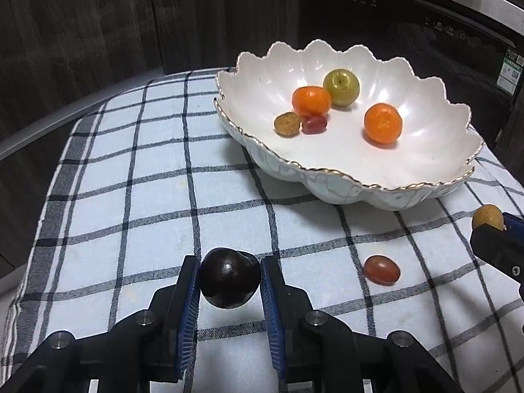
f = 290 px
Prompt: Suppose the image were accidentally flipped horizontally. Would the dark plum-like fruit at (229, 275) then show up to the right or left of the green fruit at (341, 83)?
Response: right

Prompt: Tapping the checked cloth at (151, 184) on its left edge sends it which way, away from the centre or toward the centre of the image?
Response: toward the centre

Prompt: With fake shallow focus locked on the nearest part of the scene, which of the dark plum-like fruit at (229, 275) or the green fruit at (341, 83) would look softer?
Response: the green fruit

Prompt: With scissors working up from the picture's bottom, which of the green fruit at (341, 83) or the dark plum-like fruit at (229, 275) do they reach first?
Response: the dark plum-like fruit

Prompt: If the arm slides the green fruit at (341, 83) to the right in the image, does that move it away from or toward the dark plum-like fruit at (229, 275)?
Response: away from

